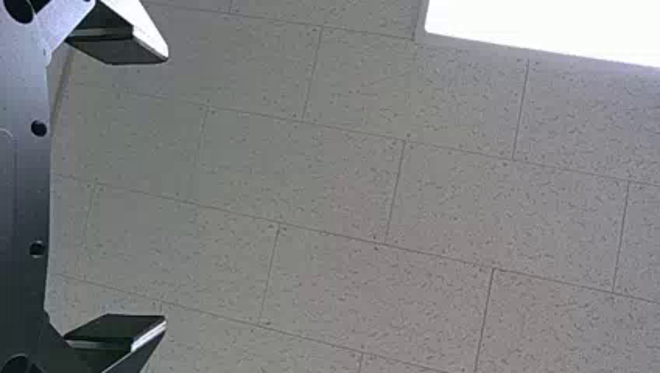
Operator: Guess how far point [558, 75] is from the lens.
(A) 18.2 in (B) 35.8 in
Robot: B
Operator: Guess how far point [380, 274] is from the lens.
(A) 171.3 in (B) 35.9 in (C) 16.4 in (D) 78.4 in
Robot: B
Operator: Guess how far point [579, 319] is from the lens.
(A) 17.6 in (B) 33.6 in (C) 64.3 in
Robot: B
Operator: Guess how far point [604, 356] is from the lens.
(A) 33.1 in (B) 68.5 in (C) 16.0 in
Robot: A
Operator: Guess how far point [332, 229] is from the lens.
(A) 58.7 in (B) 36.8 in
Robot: B
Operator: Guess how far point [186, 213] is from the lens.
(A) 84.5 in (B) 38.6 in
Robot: B
